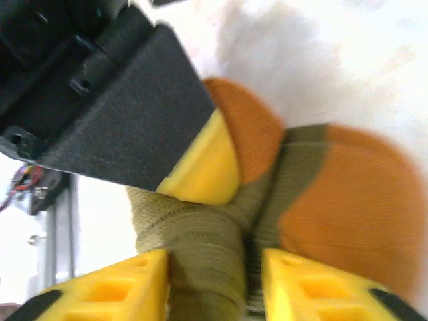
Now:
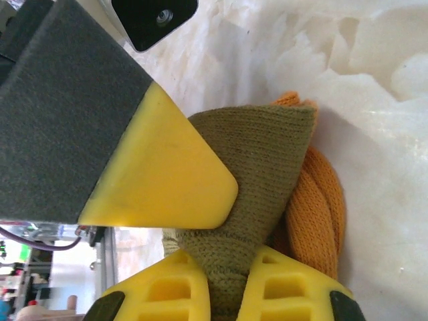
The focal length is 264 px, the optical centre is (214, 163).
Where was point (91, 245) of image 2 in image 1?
[33, 213]
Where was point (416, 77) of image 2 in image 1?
out of view
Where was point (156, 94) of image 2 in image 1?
moved
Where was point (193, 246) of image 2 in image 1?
moved
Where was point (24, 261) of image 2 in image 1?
out of view
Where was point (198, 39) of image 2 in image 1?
out of view
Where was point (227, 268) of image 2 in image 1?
on the gripper
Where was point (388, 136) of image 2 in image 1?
out of view
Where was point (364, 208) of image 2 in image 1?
out of view
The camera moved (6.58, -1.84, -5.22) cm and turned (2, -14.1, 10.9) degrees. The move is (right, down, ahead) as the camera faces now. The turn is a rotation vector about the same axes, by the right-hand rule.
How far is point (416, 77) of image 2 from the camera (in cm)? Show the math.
Match in image 1: out of view, so can't triangulate
Depth by eye ≈ 8.0 cm
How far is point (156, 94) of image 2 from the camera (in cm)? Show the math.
Match in image 1: it moved, so can't triangulate
Depth by eye ≈ 5.8 cm
